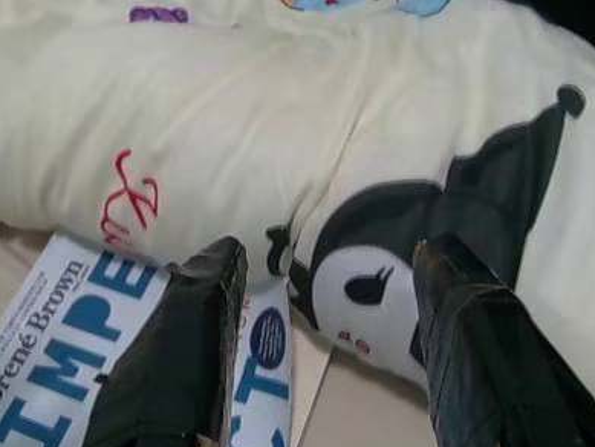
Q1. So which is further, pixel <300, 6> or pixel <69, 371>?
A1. Probably pixel <300, 6>.

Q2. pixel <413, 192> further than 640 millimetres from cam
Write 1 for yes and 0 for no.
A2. 0

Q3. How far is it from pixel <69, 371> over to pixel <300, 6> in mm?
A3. roughly 386 millimetres

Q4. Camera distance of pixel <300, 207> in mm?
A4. It's 310 millimetres away.

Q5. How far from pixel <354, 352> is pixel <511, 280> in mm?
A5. The distance is about 97 millimetres.

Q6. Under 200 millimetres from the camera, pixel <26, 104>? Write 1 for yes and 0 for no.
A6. 0

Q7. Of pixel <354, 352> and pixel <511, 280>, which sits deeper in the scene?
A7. Pixel <354, 352> is farther.

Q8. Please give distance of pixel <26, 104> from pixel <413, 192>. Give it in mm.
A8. approx 236 millimetres

